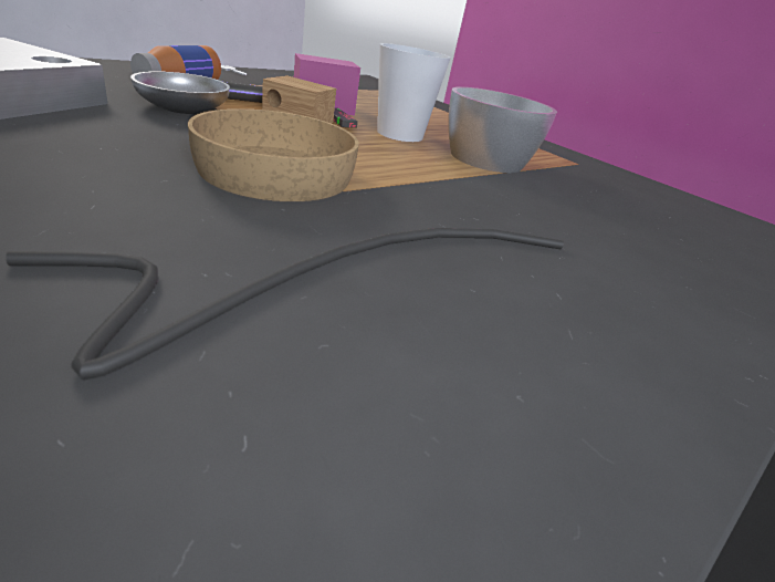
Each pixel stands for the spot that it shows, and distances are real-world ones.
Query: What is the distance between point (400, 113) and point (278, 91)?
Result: about 13.2 cm
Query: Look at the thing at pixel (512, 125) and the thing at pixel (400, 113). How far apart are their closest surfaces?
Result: about 1.6 cm
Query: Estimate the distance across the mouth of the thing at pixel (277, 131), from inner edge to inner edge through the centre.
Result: about 11.9 cm
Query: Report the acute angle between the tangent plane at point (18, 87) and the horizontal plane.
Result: about 90°
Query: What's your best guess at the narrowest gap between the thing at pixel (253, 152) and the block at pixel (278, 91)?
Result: about 8.5 cm
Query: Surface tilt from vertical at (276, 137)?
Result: about 11°
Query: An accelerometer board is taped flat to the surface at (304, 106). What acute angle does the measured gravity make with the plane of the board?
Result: about 0°
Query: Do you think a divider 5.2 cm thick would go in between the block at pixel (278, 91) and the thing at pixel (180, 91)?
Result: no
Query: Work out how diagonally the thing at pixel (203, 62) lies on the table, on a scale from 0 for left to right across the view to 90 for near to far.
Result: about 68°
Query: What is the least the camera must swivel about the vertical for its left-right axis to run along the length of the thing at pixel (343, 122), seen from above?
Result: about 61°
